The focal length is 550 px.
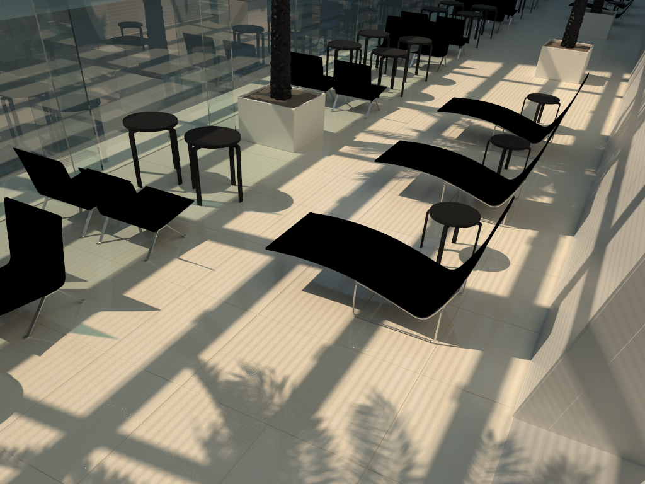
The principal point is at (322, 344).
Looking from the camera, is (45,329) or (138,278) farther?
(138,278)

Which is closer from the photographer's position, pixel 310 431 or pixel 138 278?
pixel 310 431

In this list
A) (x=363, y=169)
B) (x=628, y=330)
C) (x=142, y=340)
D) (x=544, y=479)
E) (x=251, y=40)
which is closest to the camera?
(x=628, y=330)

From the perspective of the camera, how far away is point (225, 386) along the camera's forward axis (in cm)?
446

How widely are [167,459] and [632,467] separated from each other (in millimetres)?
3367

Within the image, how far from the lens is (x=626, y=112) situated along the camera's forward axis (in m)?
9.07

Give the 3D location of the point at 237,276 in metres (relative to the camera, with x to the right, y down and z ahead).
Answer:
(-0.89, -0.70, 5.71)

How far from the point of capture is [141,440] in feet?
13.1

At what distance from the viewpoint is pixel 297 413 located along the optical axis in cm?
427

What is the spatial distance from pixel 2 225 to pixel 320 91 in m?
7.07

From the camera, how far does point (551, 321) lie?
5.00m

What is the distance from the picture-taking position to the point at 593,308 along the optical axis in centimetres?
371

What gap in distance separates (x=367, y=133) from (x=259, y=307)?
17.2 feet

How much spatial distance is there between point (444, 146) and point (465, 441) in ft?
20.7

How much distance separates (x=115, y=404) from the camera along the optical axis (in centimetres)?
425

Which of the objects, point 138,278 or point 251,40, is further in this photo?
point 251,40

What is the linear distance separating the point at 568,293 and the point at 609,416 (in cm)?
139

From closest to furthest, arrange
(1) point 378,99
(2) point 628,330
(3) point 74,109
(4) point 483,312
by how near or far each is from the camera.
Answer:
(2) point 628,330 → (4) point 483,312 → (3) point 74,109 → (1) point 378,99

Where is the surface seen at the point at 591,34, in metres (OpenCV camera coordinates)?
(8.21, -9.45, 16.78)

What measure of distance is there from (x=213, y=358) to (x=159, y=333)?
2.03 ft

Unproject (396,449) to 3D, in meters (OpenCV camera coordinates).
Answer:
(0.55, 0.78, 4.05)

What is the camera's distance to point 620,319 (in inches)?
138

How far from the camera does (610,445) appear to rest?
4076mm
